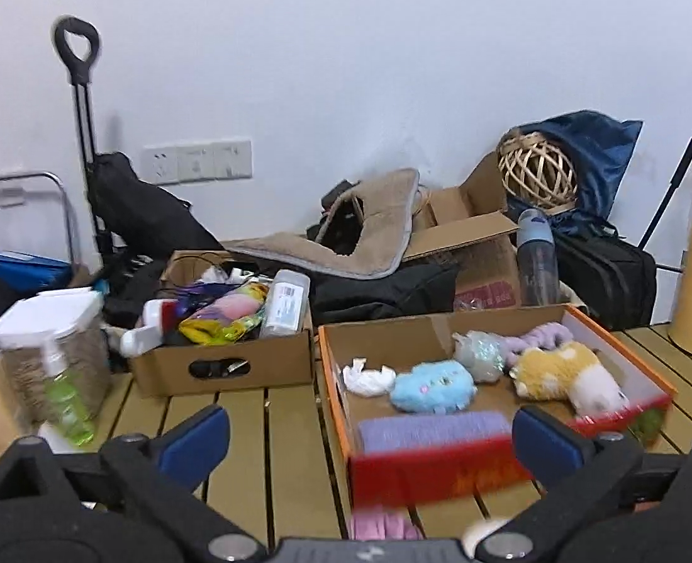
Quick one: depth of the slatted table near x=274, y=441?
A. 189cm B. 45cm C. 92cm D. 22cm
Answer: B.
How much further away from here is pixel x=601, y=312 than the cardboard box near x=620, y=353?
A. 88cm B. 187cm C. 41cm D. 19cm
Answer: D.
The blue plush near x=435, y=386 from pixel x=677, y=352, distance?
A. 85cm B. 41cm
Answer: B.
How far away from the viewer does the blue plush near x=435, y=386 sit?
A. 46cm B. 10cm C. 22cm
Answer: A.
i need the depth for pixel x=653, y=108
A. 51cm B. 111cm
Answer: B.
